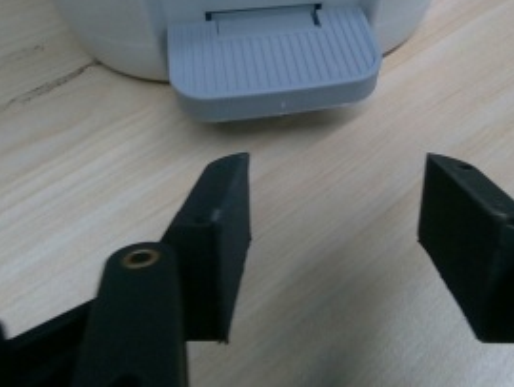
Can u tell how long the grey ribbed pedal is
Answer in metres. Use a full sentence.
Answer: The longest side of the grey ribbed pedal is approximately 0.067 meters.
